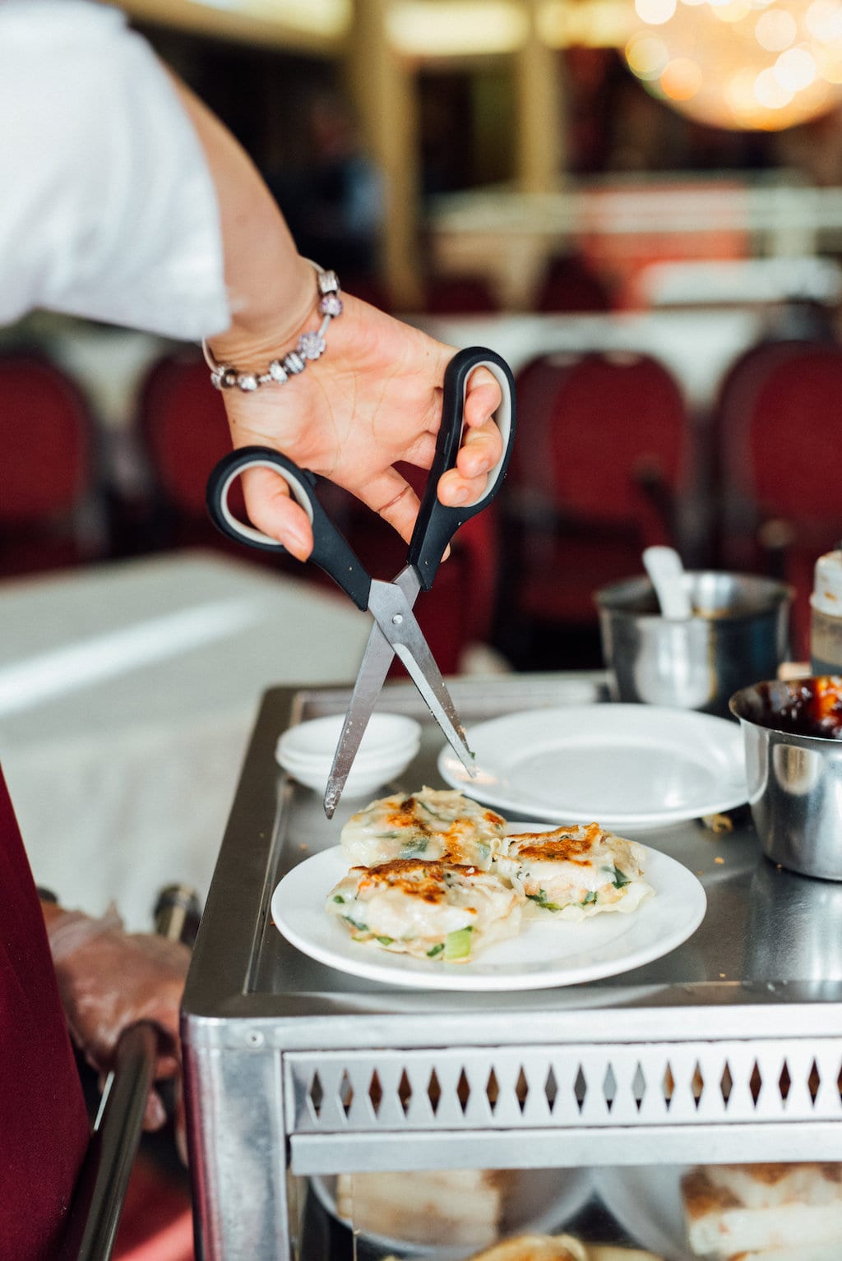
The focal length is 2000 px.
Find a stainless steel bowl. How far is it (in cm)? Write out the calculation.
Pixel: (696, 641)
Edges: (603, 653), (787, 623)
Apparent span = sqrt((787 - 603)^2 + (653 - 623)^2) = 186 px
Real span ≈ 10.4 cm
Distance from the camera = focal length * real span / apparent span = 2000 * 10.4 / 186 = 111.8 cm
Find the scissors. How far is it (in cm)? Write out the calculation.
Pixel: (407, 581)
Edges: (331, 816), (460, 351)
Apparent span = sqrt((460 - 331)^2 + (816 - 351)^2) = 483 px
Real span ≈ 22.9 cm
Distance from the camera = focal length * real span / apparent span = 2000 * 22.9 / 483 = 94.8 cm
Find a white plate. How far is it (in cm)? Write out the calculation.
Pixel: (503, 956)
Edges: (276, 926), (692, 930)
Apparent span = sqrt((692 - 276)^2 + (930 - 926)^2) = 416 px
Real span ≈ 17.4 cm
Distance from the camera = focal length * real span / apparent span = 2000 * 17.4 / 416 = 83.7 cm
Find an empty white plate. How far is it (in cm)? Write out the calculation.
Pixel: (605, 765)
Edges: (439, 763), (744, 765)
Apparent span = sqrt((744 - 439)^2 + (765 - 763)^2) = 305 px
Real span ≈ 15.9 cm
Distance from the camera = focal length * real span / apparent span = 2000 * 15.9 / 305 = 104.3 cm
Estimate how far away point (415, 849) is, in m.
0.888
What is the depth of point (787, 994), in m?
0.801
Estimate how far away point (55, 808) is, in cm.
147.0
